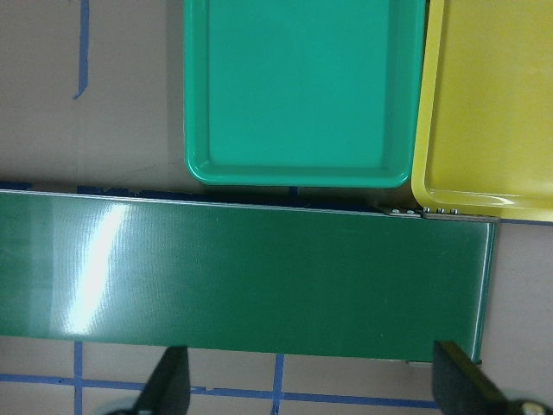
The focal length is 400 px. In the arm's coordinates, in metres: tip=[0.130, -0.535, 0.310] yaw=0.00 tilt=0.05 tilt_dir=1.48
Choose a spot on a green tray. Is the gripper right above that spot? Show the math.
Green tray: at (302, 88)
Spot straight below the gripper: (289, 251)
Error right in the picture ≈ 0.018 m
Error up in the picture ≈ 0.174 m
Picture right, in the arm's axes = (cos(yaw), sin(yaw)) = (cos(0.00), sin(0.00)) = (1.000, 0.000)
Picture up, in the arm's axes = (-sin(yaw), cos(yaw)) = (0.000, 1.000)
Move = error right × picture right + error up × picture up = 0.018 × (1.000, 0.000) + 0.174 × (0.000, 1.000) = (0.018, 0.174) m
New position = tip + move = (0.130, -0.535) + (0.018, 0.174) = (0.148, -0.361) m
Length of the move = √(0.018² + 0.174²) = 0.175 m
Lined up (within 0.02 m)? 0.175 ≥ 0.02, so no
